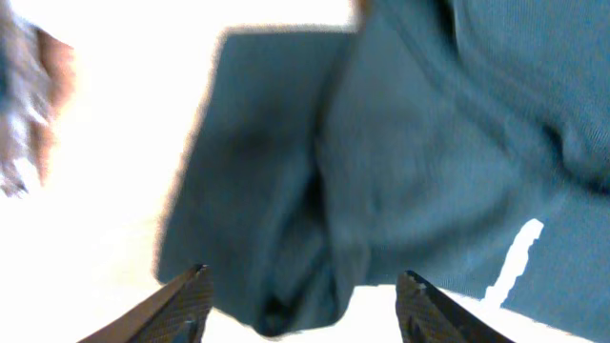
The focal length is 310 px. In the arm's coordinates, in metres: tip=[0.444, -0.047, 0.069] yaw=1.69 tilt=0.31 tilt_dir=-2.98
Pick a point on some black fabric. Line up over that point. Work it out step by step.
Black fabric: at (403, 136)
Going straight down, the gripper lands at: (306, 214)
Offset right in the picture ≈ 0.050 m
Offset up in the picture ≈ 0.042 m
Picture right, in the arm's axes = (cos(yaw), sin(yaw)) = (cos(1.69), sin(1.69)) = (-0.119, 0.993)
Picture up, in the arm's axes = (-sin(yaw), cos(yaw)) = (-0.993, -0.119)
Move = offset right × picture right + offset up × picture up = 0.050 × (-0.119, 0.993) + 0.042 × (-0.993, -0.119) = (-0.048, 0.045) m
Target = tip + move = (0.444, -0.047) + (-0.048, 0.045) = (0.396, -0.002) m
Distance to move = √((-0.048)² + 0.045²) = 0.066 m
Already lined up (within 0.02 m)? 0.066 ≥ 0.02, so no
